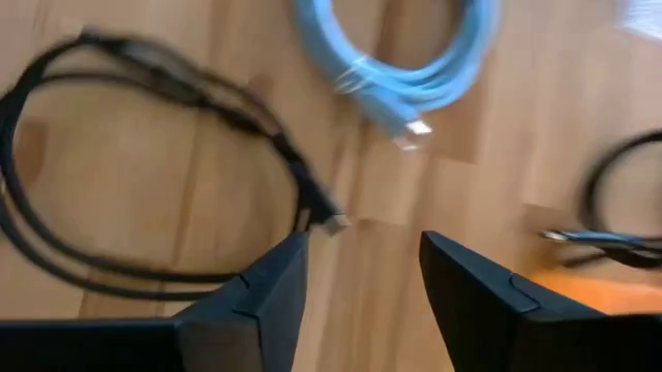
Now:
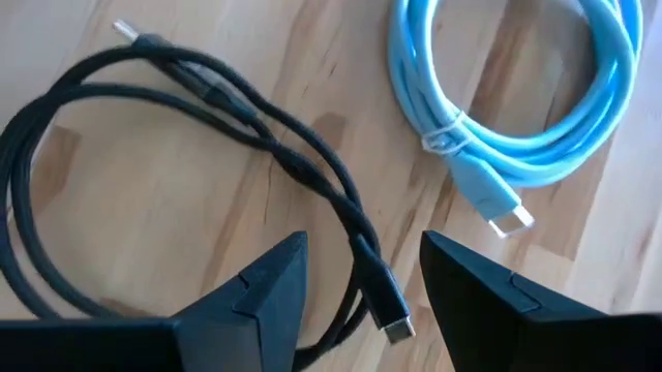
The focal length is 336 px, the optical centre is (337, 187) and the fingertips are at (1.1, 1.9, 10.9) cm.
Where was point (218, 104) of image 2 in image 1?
[164, 77]
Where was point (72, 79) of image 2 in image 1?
[34, 73]
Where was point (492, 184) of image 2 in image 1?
[394, 108]
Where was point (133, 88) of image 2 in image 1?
[88, 72]
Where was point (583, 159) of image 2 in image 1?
[467, 78]
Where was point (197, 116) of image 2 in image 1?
[147, 89]
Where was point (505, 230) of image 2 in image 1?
[411, 145]
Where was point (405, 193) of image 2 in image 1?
[330, 131]
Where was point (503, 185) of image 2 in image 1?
[402, 107]
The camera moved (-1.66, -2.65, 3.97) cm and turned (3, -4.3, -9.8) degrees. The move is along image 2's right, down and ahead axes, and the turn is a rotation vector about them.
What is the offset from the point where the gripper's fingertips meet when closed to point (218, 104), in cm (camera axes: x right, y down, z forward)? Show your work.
In image 1: (164, 77)
Lens distortion: small
With the camera's turn undone = (164, 77) rotated by (-3, 4.3, 9.8) degrees = (216, 75)
Parallax in y = 75 − 104 = -29 px
Pixels from centre = 75 − 187 = -112 px
Depth = (focal length × move down − pixels from centre × move ahead) ÷ parallax = (336 × (-2.65) − (-112) × 3.97) ÷ (-29) = (-890.4 − (-444.64)) ÷ (-29) = -445.76 ÷ (-29) = 15.4 cm
Right of the camera = (x − centre x) × depth ÷ focal length = (218 − 337) × 15.4 ÷ 336 = -5.5 cm
Down from the camera = (y − centre y) × depth ÷ focal length = (104 − 187) × 15.4 ÷ 336 = -3.8 cm
Offset = (right, down, depth) − fingertips = (-5.5, -3.8, 15.4) − (1.1, 1.9, 10.9) = (-6.6, -5.7, 4.5) cm
Between the fingers? no
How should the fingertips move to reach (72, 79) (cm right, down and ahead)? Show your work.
In image 1: (34, 73)
Lens distortion: small
With the camera's turn undone = (34, 73) rotated by (-3, 4.3, 9.8) degrees = (102, 54)
Parallax in x = 102 − 72 = 30 px
Pixels from centre = 102 − 337 = -235 px
Depth = (focal length × move right − pixels from centre × move ahead) ÷ parallax = (336 × (-1.66) − (-235) × 3.97) ÷ 30 = (-557.76 − (-932.95)) ÷ 30 = 375.19 ÷ 30 = 12.5 cm
Right of the camera ≈ -10.0 cm
Down from the camera ≈ -4.1 cm
Offset = (right, down, depth) − fingertips = (-10.0, -4.1, 12.5) − (1.1, 1.9, 10.9) = (-11.1, -6.0, 1.6) cm
Between the fingers? no
